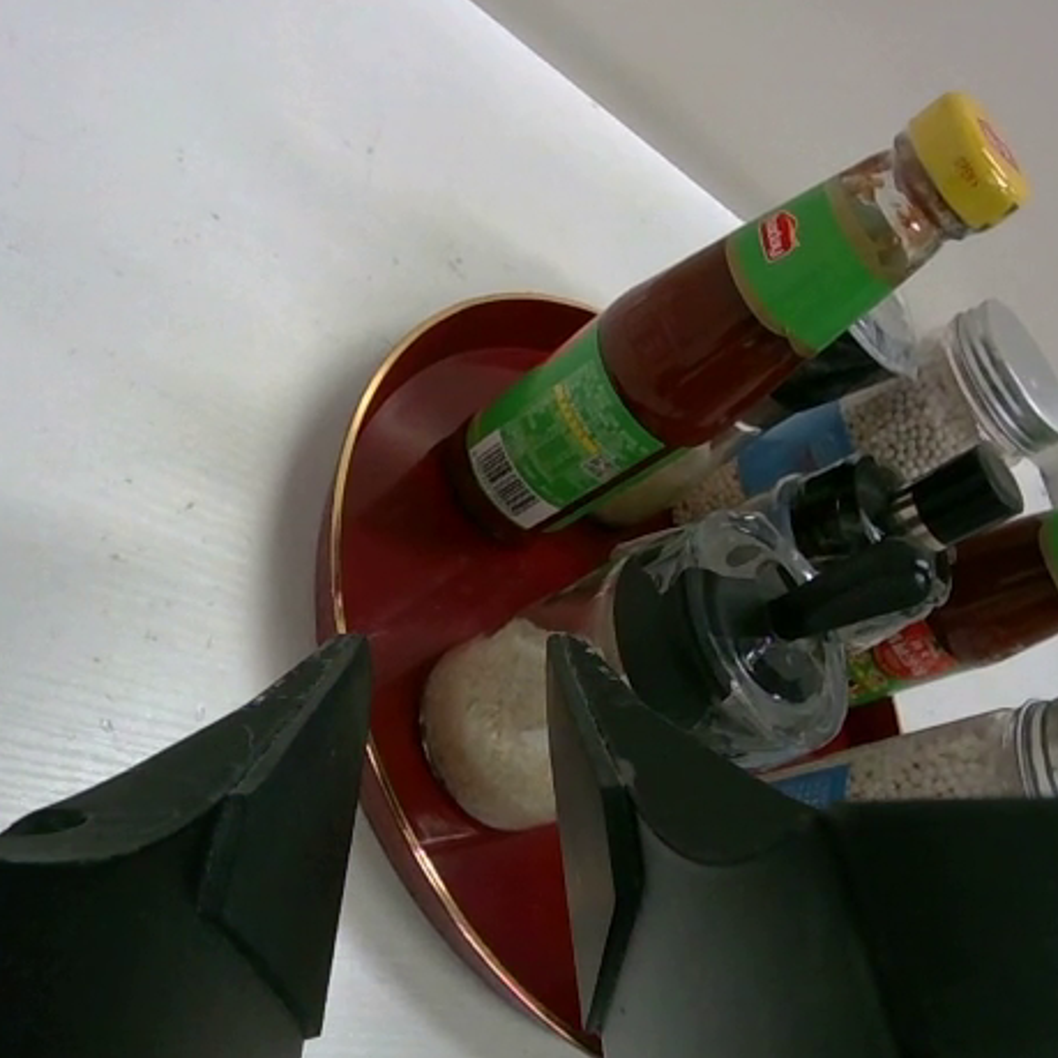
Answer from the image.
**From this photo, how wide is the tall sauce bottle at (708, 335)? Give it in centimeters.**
About 4.4cm.

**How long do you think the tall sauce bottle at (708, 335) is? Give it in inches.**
About 7.3in.

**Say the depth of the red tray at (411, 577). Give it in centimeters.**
About 29.9cm.

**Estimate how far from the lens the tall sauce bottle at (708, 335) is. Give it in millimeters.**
About 248mm.

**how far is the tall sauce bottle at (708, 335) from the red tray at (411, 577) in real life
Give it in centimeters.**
About 12.1cm.

